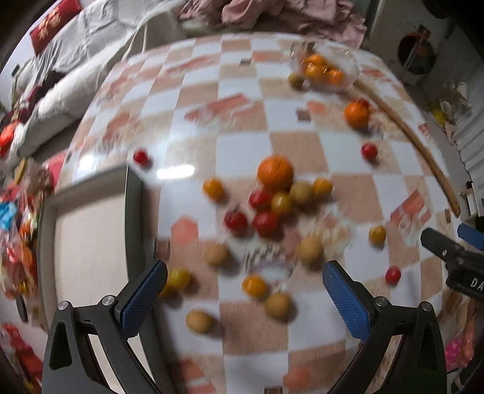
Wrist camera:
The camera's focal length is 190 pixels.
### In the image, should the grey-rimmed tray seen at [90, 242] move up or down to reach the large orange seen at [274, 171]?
up

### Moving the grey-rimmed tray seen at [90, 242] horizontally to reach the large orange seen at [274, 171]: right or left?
right

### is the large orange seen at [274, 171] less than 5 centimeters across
yes

